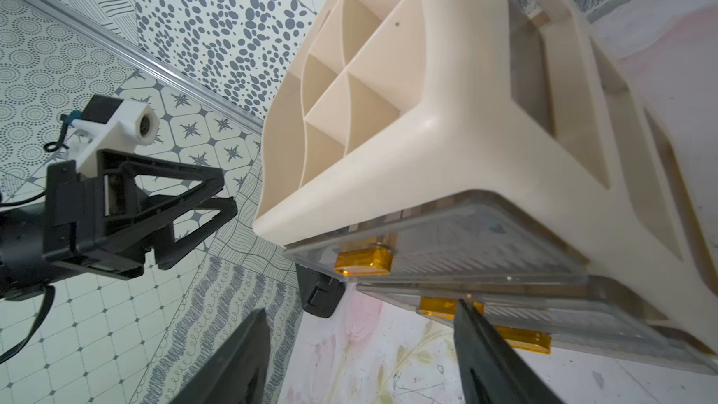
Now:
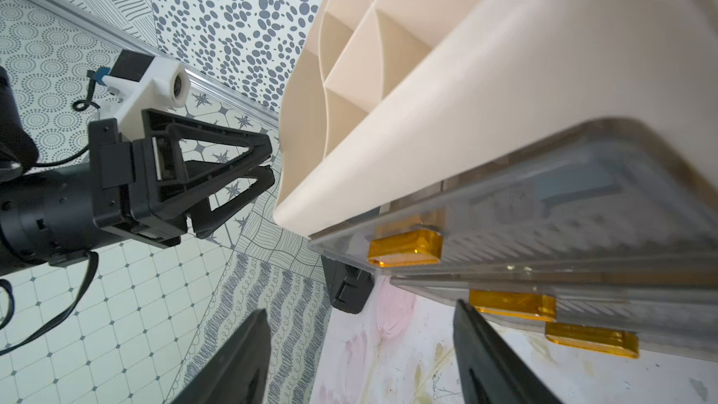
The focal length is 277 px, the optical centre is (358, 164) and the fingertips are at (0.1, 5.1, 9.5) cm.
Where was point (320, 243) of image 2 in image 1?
[295, 252]
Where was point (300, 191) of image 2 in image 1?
[277, 211]
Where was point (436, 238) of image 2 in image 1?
[387, 255]
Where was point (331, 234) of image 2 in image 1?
[304, 246]
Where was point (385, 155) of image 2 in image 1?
[346, 197]
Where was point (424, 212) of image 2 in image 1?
[379, 235]
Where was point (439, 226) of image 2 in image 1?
[390, 246]
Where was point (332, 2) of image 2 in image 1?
[315, 46]
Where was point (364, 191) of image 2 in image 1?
[331, 216]
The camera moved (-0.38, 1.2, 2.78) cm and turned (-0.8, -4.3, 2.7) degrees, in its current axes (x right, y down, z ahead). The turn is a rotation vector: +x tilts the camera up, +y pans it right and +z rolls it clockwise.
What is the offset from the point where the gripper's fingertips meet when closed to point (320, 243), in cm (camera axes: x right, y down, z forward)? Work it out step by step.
Match in image 1: (295, 252)
Lens distortion: small
Corrected for the turn = (295, 252) rotated by (0.8, 4.3, -2.7) degrees = (321, 249)
Disparity in y = 249 - 243 = 6 px, too small to triangulate
Estimated depth ≈ 17.9 cm
Right of the camera ≈ -2.5 cm
Down from the camera ≈ 4.7 cm
Offset = (right, down, depth) - fingertips = (-2.5, 4.7, 17.9) - (0.1, 5.1, 9.5) = (-2.6, -0.4, 8.4) cm
Between the fingers? no
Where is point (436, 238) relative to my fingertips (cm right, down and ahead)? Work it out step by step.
Match in image 1: (387, 255)
Lens distortion: small
Corrected for the turn = (387, 255) rotated by (0.8, 4.3, -2.7) degrees = (412, 250)
Disparity in x = 412 - 436 = -24 px
Pixels from centre = 412 - 358 = 54 px
Depth = (focal length * move right - pixels from centre * move ahead) / disparity = (277 * (-0.38) - 54 * 2.78) / (-24) = (-105.26 - 150.12) / (-24) = -255.38 / (-24) = 10.6 cm
Right of the camera ≈ 3.0 cm
Down from the camera ≈ 2.6 cm
Offset = (right, down, depth) - fingertips = (3.0, 2.6, 10.6) - (0.1, 5.1, 9.5) = (2.9, -2.5, 1.1) cm
Between the fingers? no
